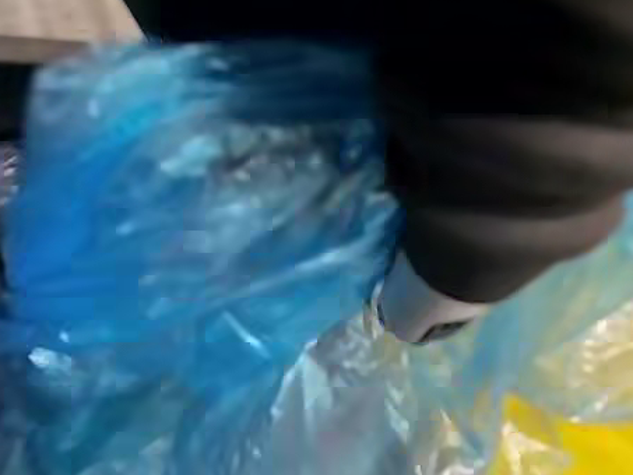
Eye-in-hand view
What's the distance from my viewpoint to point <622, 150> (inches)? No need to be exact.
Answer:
Point <622, 150> sits 2 inches from the camera.
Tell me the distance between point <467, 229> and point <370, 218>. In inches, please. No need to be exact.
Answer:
The direct distance between point <467, 229> and point <370, 218> works out to 1 inch.
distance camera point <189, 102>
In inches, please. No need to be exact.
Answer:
In this image, the depth of point <189, 102> is roughly 3 inches.
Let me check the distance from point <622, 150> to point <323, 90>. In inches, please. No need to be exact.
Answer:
The segment joining point <622, 150> and point <323, 90> has a length of 2 inches.
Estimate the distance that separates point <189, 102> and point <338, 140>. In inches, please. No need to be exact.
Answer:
Between point <189, 102> and point <338, 140>, the distance is 1 inch.
